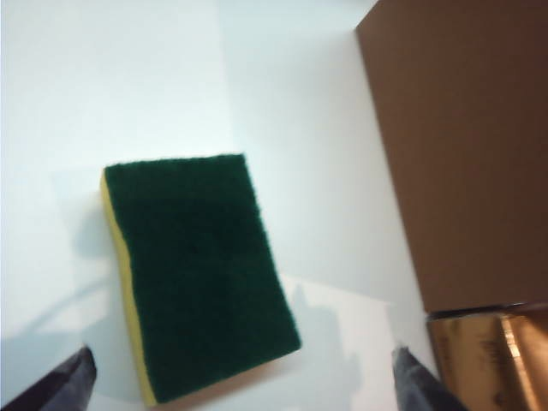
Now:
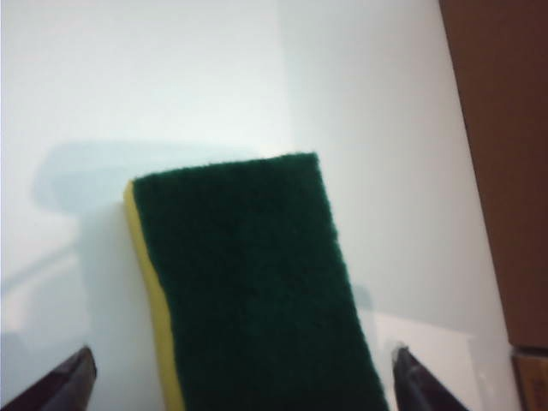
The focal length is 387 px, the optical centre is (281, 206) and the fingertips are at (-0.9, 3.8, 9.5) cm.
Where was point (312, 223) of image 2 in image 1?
[240, 202]
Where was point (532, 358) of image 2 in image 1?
[439, 320]
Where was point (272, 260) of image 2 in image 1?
[208, 227]
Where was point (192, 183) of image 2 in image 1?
[147, 171]
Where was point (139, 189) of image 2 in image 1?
[109, 174]
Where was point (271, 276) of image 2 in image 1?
[207, 238]
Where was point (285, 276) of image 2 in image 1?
[218, 238]
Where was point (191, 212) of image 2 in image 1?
[146, 191]
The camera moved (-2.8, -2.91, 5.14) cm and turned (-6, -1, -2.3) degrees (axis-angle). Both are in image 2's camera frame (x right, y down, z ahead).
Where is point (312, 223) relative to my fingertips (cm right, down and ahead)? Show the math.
Match in image 1: (240, 202)
Lens distortion: small
Without the rotation = (240, 202) rotated by (6, 1, 2.3) degrees = (248, 160)
Disparity in x = 248 − 312 = -64 px
Pixels from centre = 248 − 281 = -33 px
Depth = (focal length × move right − pixels from centre × move ahead) ÷ disparity = (387 × (-2.8) − (-33) × 5.14) ÷ (-64) = (-1083.6 − (-169.62)) ÷ (-64) = -913.98 ÷ (-64) = 14.3 cm
Right of the camera = (x − centre x) × depth ÷ focal length = (312 − 281) × 14.3 ÷ 387 = 1.1 cm
Down from the camera = (y − centre y) × depth ÷ focal length = (223 − 206) × 14.3 ÷ 387 = 0.6 cm
Offset = (right, down, depth) − fingertips = (1.1, 0.6, 14.3) − (-0.9, 3.8, 9.5) = (2.0, -3.2, 4.8) cm
Between the fingers? no
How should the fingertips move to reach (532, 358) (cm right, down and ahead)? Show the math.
Match in image 1: (439, 320)
Lens distortion: small
Without the rotation = (439, 320) rotated by (6, 1, 2.3) degrees = (439, 284)
Disparity in x = 439 − 532 = -93 px
Pixels from centre = 439 − 281 = 158 px
Depth = (focal length × move right − pixels from centre × move ahead) ÷ disparity = (387 × (-2.8) − 158 × 5.14) ÷ (-93) = (-1083.6 − 812.12) ÷ (-93) = -1895.72 ÷ (-93) = 20.4 cm
Right of the camera = (x − centre x) × depth ÷ focal length = (532 − 281) × 20.4 ÷ 387 = 13.2 cm
Down from the camera = (y − centre y) × depth ÷ focal length = (358 − 206) × 20.4 ÷ 387 = 8.0 cm
Offset = (right, down, depth) − fingertips = (13.2, 8.0, 20.4) − (-0.9, 3.8, 9.5) = (14.1, 4.2, 10.9) cm
Between the fingers? no
